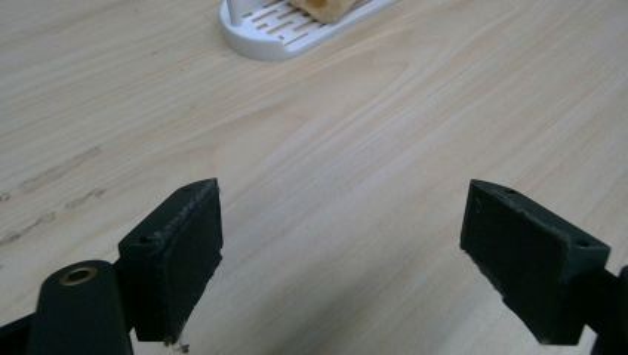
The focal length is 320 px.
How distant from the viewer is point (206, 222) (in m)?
0.085

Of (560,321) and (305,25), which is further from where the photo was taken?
(305,25)

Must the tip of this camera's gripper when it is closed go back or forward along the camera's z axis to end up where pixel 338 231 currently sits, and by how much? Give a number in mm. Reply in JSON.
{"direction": "forward", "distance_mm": 36}

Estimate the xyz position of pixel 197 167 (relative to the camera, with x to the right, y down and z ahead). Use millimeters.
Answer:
(-60, -5, 166)

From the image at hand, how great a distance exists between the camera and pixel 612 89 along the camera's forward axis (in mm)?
201

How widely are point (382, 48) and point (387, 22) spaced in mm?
29

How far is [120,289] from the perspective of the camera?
0.210 feet

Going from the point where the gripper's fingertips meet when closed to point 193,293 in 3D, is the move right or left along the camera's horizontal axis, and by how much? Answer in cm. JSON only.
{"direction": "left", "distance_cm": 3.9}

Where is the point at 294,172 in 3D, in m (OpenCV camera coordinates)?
(-0.010, -0.003, 0.166)

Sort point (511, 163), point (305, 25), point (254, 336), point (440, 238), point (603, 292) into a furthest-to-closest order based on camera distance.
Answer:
point (305, 25) → point (511, 163) → point (440, 238) → point (254, 336) → point (603, 292)

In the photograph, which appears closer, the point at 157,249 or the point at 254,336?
the point at 157,249

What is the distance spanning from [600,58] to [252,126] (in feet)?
0.778

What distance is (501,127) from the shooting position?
183mm

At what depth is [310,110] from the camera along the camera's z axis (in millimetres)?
187

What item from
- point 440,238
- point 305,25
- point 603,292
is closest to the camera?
point 603,292

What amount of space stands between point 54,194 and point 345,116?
0.155 metres

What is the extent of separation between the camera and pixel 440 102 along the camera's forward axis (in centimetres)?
19.2

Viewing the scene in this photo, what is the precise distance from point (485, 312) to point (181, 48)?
0.229 meters

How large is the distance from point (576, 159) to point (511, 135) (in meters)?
0.035

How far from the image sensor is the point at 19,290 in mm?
134

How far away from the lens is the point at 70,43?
0.215m

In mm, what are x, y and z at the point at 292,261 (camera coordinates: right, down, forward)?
(-10, 37, 143)

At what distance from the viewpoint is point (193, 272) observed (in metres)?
0.077

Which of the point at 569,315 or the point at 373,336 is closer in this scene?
the point at 569,315

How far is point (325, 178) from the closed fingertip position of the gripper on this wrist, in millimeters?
51

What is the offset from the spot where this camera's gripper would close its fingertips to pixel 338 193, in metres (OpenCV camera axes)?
(0.002, 0.000, 0.047)

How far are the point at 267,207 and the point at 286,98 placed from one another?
72 mm
